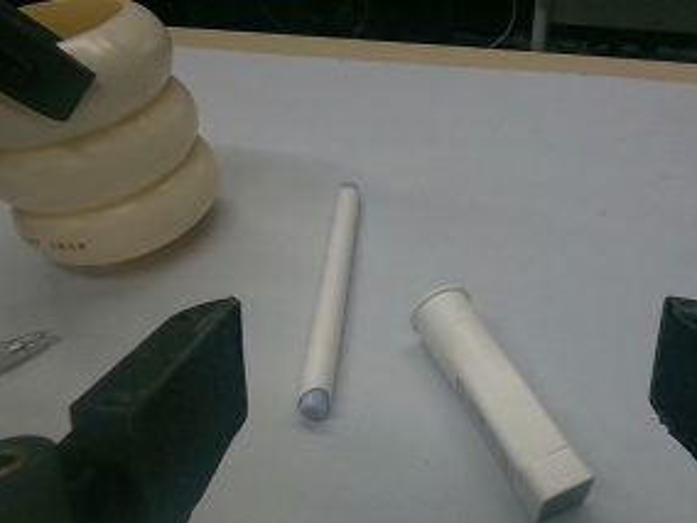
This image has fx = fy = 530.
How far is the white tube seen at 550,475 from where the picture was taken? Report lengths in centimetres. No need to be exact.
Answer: 15 cm.
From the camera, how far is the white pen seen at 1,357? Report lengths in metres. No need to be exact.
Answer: 0.23 m.
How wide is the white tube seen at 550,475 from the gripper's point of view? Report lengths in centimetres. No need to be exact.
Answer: 2 cm.
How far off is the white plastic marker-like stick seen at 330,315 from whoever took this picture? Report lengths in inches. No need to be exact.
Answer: 9 in.
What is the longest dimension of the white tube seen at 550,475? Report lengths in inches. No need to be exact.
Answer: 3 in.
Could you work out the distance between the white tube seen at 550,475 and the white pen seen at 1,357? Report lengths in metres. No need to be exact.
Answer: 0.23 m.
